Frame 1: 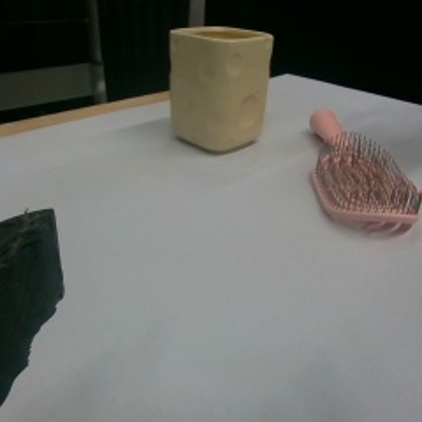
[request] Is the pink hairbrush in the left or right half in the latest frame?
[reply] Right
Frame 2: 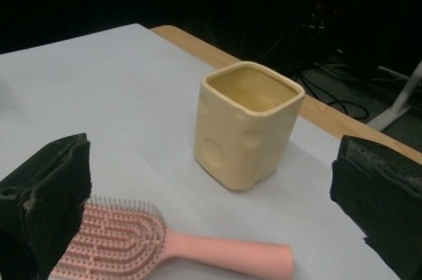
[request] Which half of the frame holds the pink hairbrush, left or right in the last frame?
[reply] Left
